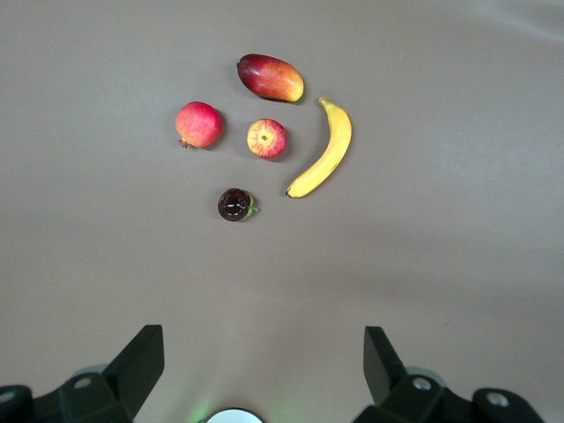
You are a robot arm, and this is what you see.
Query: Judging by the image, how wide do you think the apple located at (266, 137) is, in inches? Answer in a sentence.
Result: A grasp on the apple located at (266, 137) requires a jaw opening of about 2.6 in.
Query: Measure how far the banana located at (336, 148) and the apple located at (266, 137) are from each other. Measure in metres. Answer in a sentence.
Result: The apple located at (266, 137) lies at a distance from the banana located at (336, 148) of about 0.127 m.
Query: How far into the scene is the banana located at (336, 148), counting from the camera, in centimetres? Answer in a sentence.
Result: The banana located at (336, 148) appears at a camera distance of 61.2 cm.
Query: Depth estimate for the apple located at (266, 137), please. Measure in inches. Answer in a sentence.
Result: The distance from the camera to the apple located at (266, 137) is 23.0 in.
